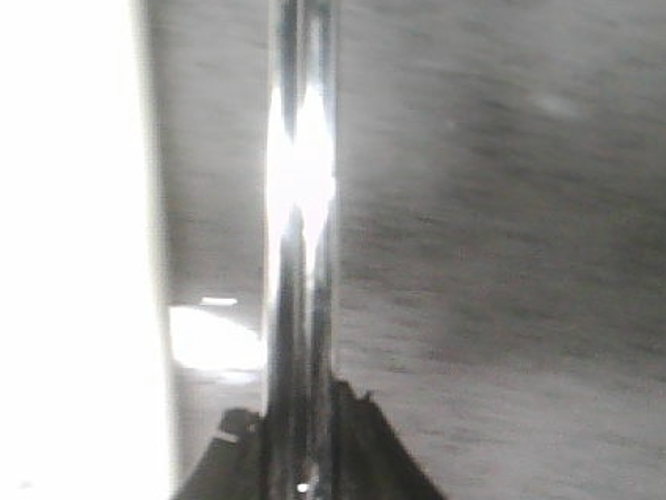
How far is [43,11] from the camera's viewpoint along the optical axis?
185 millimetres

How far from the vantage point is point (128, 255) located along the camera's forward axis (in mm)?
194

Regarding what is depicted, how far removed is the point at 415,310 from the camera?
19.9cm

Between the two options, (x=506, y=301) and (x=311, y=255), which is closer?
(x=311, y=255)

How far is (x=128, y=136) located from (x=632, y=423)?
0.15 meters

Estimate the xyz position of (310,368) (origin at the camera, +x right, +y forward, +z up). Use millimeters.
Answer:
(-3, 114, -17)

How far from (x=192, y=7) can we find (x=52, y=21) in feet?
0.11

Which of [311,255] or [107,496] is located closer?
[311,255]

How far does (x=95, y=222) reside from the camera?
19.3 centimetres

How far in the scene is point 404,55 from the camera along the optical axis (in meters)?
0.19

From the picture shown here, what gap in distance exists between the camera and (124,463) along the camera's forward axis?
0.20 m

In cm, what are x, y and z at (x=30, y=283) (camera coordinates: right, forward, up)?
(-7.8, 19.5, -0.9)

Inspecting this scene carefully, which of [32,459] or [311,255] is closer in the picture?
[311,255]

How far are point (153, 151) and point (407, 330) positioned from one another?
0.08 m

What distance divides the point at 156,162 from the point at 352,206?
5.0cm

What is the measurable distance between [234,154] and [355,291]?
46 millimetres

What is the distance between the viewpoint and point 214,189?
0.19 meters

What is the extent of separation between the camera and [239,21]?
18.8 centimetres

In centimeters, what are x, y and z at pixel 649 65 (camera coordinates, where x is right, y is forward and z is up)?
(7.5, 19.1, 4.4)

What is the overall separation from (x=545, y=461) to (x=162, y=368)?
0.334 feet

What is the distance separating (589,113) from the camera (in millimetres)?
192
